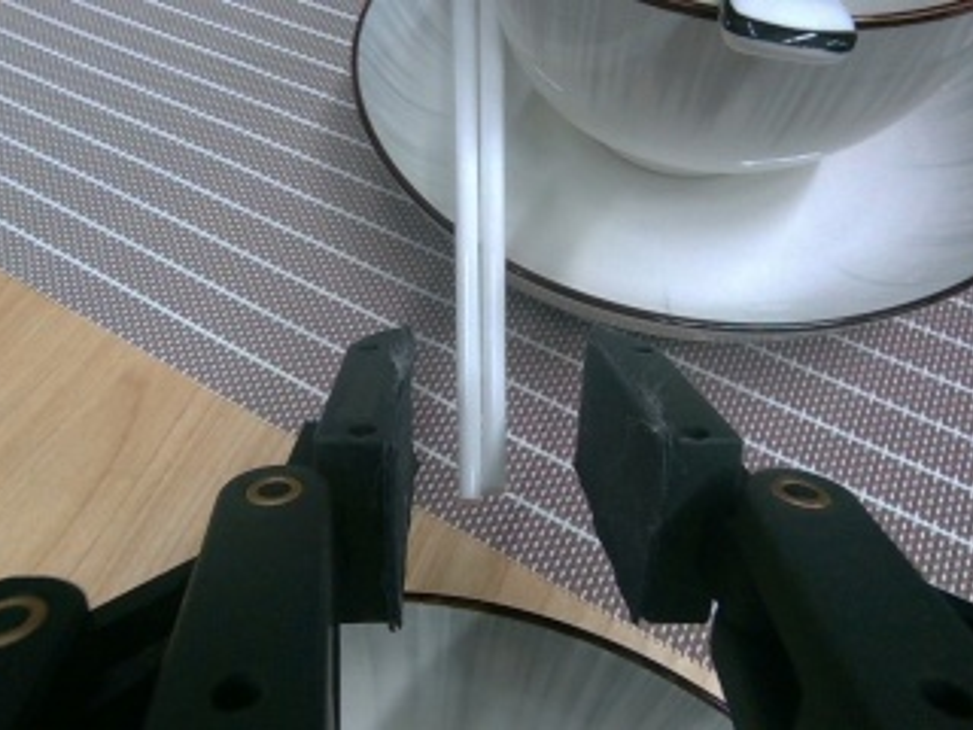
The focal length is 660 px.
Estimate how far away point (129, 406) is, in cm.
16.4
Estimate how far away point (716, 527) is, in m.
0.074
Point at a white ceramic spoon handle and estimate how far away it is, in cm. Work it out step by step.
Pixel: (801, 31)
Edges: (722, 31), (855, 31)
Span in pixels = 855 - 722 = 133 px
Actual span ≈ 1.7 cm
Distance = focal length * actual span / span in pixels = 660 * 1.7 / 133 = 8.4 cm
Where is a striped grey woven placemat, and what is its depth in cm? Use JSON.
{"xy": [117, 141], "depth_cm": 20.8}
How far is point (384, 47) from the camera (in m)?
0.182
